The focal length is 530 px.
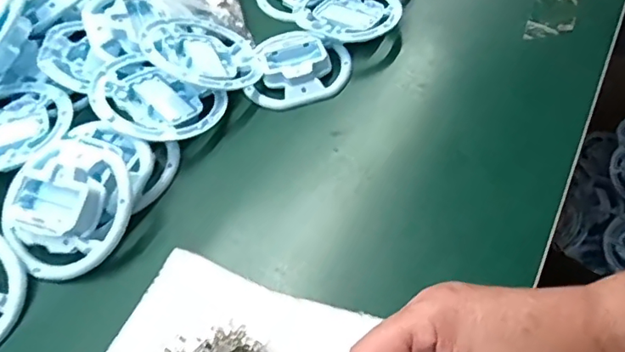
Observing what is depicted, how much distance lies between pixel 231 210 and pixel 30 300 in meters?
0.150

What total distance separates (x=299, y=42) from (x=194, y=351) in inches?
11.65

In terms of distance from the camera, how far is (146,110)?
0.491 m

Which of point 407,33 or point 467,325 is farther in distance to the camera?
point 407,33

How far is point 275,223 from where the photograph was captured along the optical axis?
42.8 centimetres

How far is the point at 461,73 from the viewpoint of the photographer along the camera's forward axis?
1.602 ft

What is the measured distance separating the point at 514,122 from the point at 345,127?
154 mm

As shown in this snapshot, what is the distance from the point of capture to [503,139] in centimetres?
44.9

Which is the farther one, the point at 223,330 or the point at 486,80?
the point at 486,80

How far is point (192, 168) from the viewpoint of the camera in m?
0.483

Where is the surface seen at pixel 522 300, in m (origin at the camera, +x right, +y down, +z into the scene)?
(0.103, 0.061, 0.246)

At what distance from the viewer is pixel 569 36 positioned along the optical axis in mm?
497

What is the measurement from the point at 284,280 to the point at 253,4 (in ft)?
1.136

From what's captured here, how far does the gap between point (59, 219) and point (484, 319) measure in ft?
1.029

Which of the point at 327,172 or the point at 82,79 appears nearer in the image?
the point at 327,172

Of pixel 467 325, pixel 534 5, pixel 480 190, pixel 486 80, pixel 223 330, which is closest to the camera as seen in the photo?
pixel 467 325

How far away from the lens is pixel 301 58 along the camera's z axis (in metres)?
0.507

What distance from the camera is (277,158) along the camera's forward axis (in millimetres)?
471

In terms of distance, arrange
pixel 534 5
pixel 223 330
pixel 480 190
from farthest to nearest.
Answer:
pixel 534 5 → pixel 480 190 → pixel 223 330

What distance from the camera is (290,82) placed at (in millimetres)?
500

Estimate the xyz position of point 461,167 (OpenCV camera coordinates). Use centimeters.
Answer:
(12.7, -0.8, 43.3)

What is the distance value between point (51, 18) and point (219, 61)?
17.8cm

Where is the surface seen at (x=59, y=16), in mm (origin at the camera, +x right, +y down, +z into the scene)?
(-244, -158, 565)
